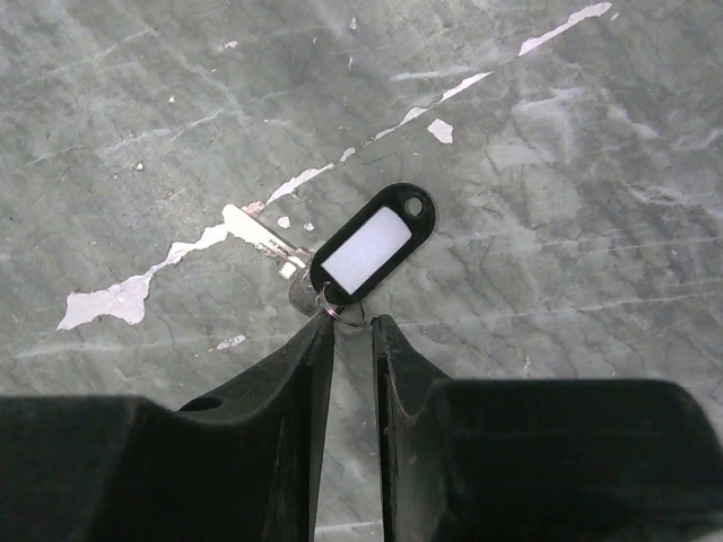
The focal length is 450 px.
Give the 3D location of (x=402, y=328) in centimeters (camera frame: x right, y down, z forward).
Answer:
(1.1, 2.1, 15.6)

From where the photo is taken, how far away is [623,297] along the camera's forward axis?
0.152 meters

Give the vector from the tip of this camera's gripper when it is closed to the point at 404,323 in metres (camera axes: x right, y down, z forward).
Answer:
(0.015, 0.003, 0.006)

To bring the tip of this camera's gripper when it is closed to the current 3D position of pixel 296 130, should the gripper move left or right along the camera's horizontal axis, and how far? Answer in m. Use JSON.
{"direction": "left", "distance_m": 0.021}

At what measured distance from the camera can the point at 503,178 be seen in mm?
146

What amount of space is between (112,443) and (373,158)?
0.127m

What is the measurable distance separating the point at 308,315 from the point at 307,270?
0.052 feet

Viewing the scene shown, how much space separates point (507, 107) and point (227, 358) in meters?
0.129

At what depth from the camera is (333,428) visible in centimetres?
16.3

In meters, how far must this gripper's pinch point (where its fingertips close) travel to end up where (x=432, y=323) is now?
0.026

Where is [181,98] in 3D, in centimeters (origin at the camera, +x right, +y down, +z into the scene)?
(-6.2, -5.6, 14.5)

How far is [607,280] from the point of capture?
0.151 meters

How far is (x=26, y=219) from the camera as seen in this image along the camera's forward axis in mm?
153

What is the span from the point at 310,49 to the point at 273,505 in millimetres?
130

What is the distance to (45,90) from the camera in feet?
0.479

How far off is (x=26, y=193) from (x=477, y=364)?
16.8cm

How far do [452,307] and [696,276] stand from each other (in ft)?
0.274

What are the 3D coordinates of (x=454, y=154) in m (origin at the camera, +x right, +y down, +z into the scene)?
(0.028, -0.037, 0.145)

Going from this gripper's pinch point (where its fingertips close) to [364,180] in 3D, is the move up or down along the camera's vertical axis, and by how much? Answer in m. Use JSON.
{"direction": "up", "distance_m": 0.046}

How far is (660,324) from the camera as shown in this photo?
0.501ft

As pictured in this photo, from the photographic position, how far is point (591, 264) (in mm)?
150

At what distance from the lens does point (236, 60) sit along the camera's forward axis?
0.143 metres
